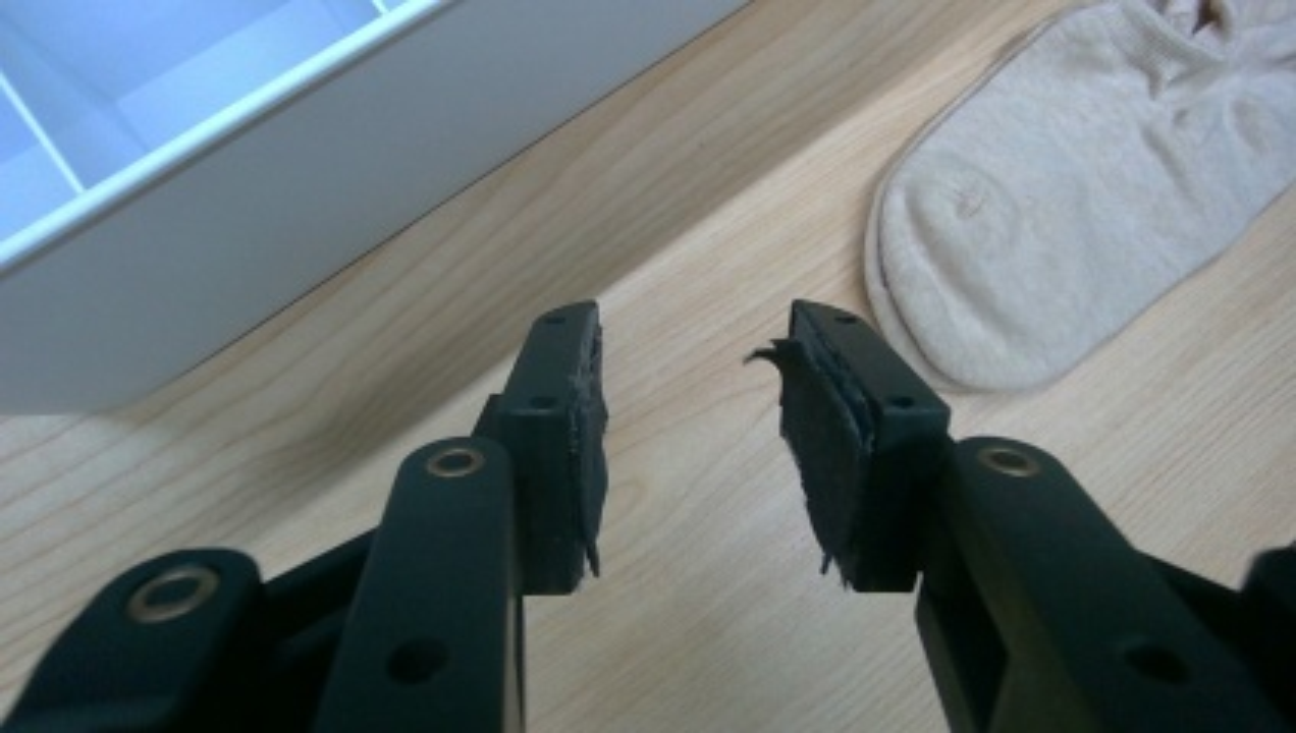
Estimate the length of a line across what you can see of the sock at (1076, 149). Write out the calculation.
Physical span ≈ 8.4 cm
Edge pixels: (1006, 60), (1177, 279)
Apparent span = sqrt((1177 - 1006)^2 + (279 - 60)^2) = 278 px
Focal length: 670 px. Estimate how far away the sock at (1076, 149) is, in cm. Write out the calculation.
Depth = focal length * physical span / apparent span = 670 * 8.4 / 278 = 20.2 cm
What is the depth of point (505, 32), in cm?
12.2
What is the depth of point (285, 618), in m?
0.065
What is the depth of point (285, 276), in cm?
15.1
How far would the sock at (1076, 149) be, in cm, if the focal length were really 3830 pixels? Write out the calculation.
Depth = focal length * physical span / apparent span = 3830 * 8.4 / 278 = 115.7 cm
